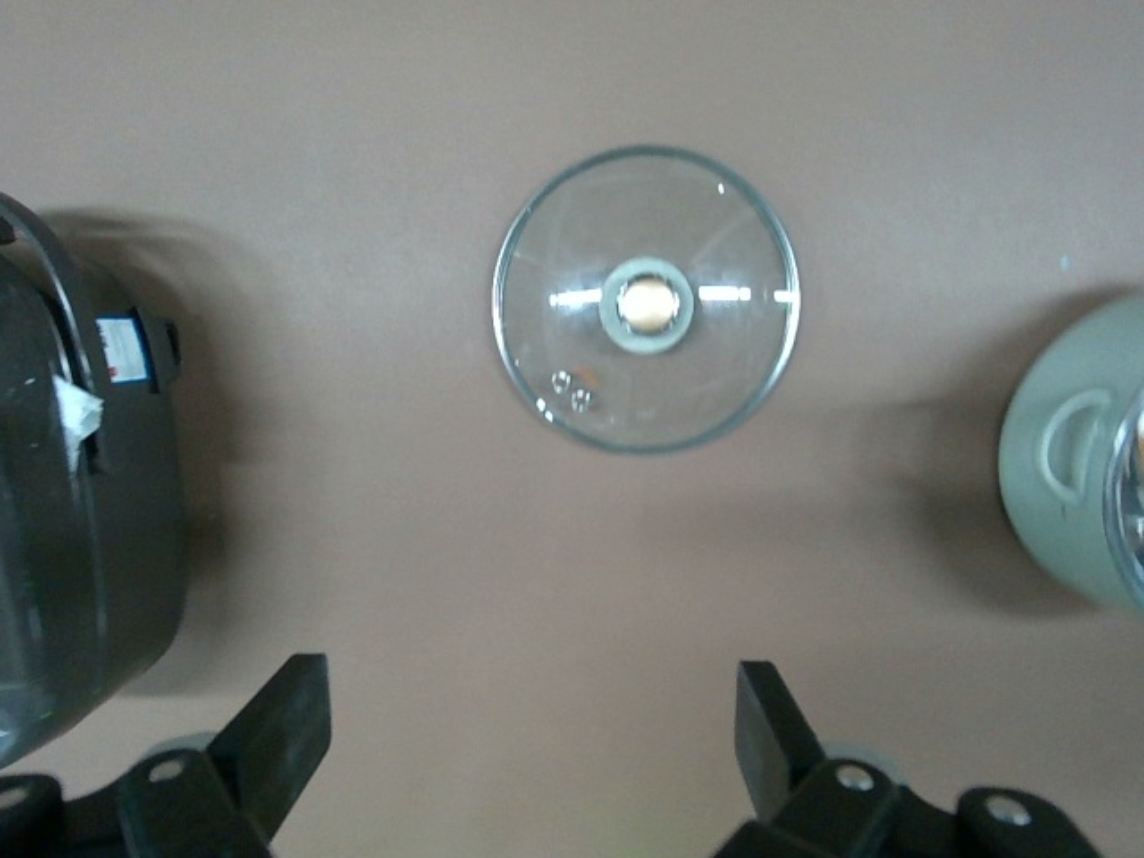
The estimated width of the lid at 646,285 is 24 cm.
